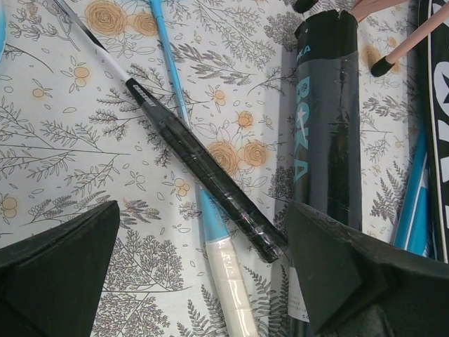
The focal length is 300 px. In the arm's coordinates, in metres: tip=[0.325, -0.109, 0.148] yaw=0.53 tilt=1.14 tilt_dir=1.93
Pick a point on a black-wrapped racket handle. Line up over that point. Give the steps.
Black-wrapped racket handle: pixel (266, 239)
Where the gripper would land: (149, 225)
Gap right in the image: about 0.097 m
Gap up in the image: about -0.012 m
Image right, in the arm's axes = (cos(yaw), sin(yaw)) = (cos(0.53), sin(0.53)) = (0.863, 0.506)
Image up, in the arm's axes = (-sin(yaw), cos(yaw)) = (-0.506, 0.863)
Move = gap right * image right + gap up * image up = 0.097 * (0.863, 0.506) + (-0.012) * (-0.506, 0.863) = (0.090, 0.039) m
New position = tip + move = (0.325, -0.109) + (0.090, 0.039) = (0.415, -0.070) m
Distance to move = sqrt(0.090^2 + 0.039^2) = 0.098 m
Lined up to begin with (within 0.02 m)? 0.098 >= 0.02, so no
